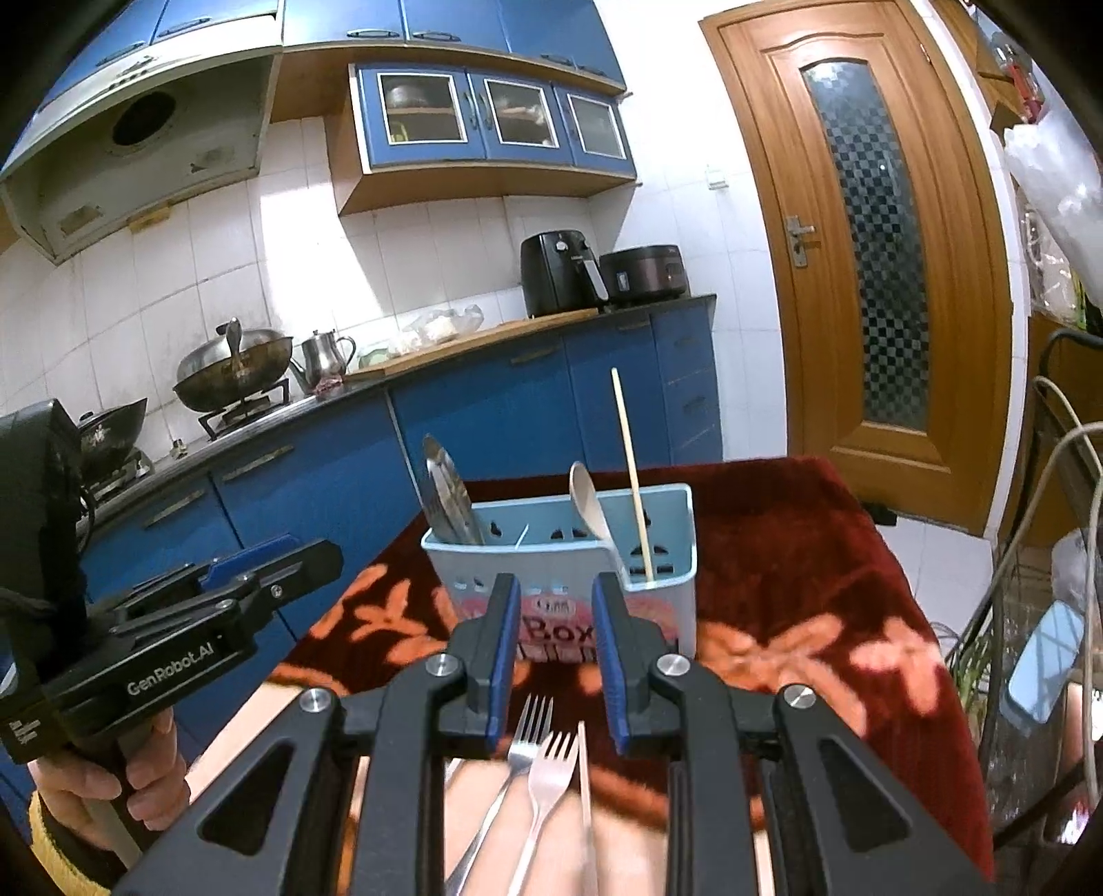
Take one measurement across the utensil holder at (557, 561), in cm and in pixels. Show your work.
Actual size: about 12.6 cm
Opposite edges: (555, 496), (566, 661)
Apparent size = sqrt((566 - 555)^2 + (661 - 496)^2) = 165 px
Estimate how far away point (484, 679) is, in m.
0.076
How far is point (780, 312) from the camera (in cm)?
124.6
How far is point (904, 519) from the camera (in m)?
1.124
